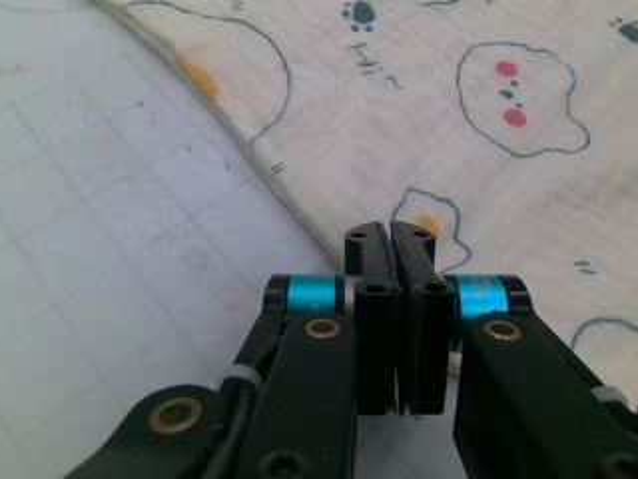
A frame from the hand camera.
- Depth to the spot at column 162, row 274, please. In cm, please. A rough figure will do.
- 12 centimetres
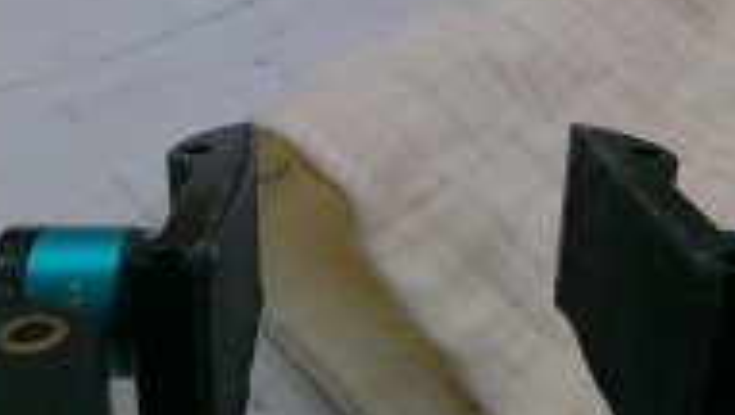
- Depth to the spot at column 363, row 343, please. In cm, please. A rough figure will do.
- 15 centimetres
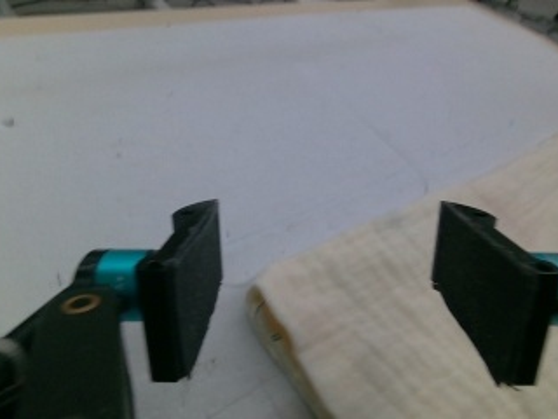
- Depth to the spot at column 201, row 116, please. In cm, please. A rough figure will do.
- 22 centimetres
